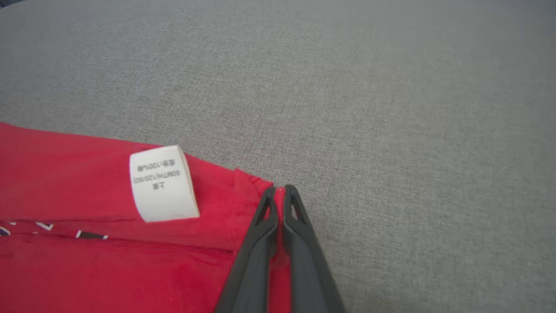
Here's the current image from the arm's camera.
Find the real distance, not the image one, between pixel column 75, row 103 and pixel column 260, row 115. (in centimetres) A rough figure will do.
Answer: 19 cm.
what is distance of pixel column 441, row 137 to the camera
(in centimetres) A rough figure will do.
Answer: 15 cm.
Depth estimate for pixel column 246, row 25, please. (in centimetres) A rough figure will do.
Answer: 23 cm.
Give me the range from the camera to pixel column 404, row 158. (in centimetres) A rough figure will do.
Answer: 15 cm.
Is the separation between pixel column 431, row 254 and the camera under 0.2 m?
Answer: Yes.
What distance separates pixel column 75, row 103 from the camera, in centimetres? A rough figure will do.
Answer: 20 cm.
